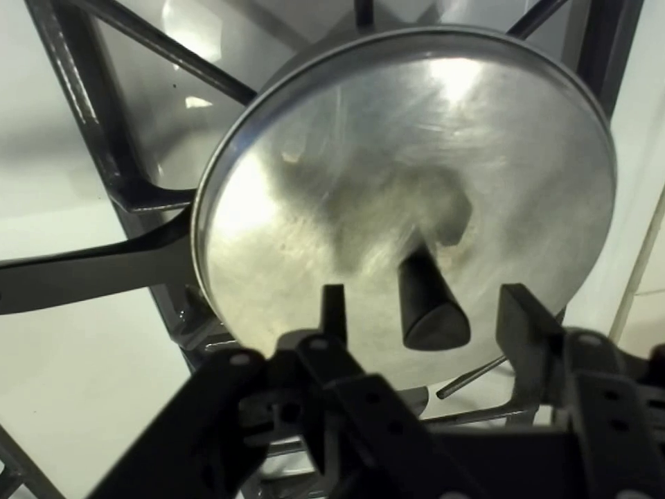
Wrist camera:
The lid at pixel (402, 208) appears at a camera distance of 170 millimeters.
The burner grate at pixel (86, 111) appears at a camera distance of 230 millimeters.
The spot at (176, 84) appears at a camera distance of 253 millimeters.
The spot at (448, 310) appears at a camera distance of 156 millimeters.
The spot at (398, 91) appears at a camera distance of 147 millimeters.
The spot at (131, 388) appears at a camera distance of 359 millimeters.
